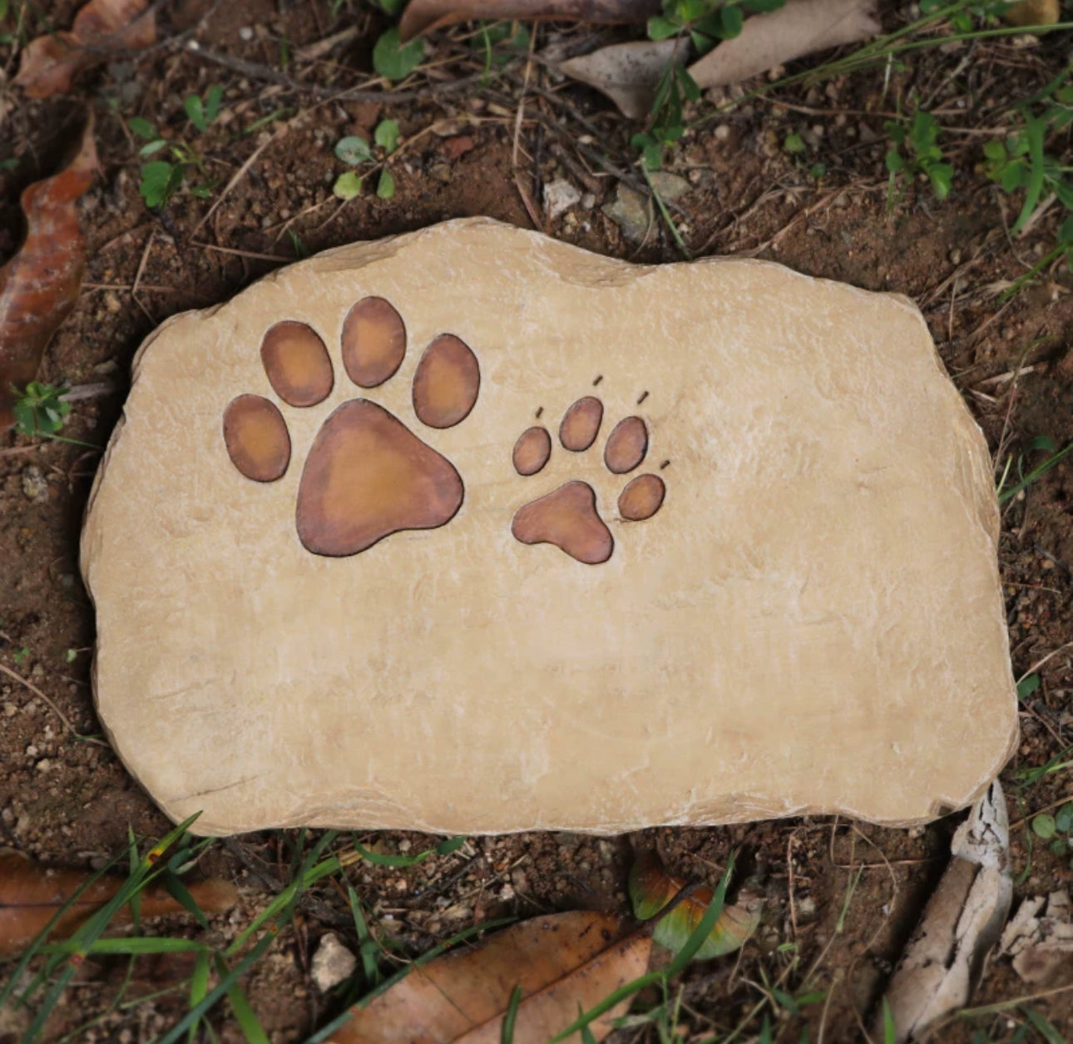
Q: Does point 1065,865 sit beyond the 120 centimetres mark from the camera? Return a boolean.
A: false
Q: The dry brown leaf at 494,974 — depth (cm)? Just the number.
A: 46.2
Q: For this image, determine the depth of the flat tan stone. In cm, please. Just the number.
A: 43.6
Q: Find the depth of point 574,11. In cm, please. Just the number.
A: 46.7
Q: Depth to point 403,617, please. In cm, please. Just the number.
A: 43.5
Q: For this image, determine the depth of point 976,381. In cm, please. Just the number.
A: 48.2
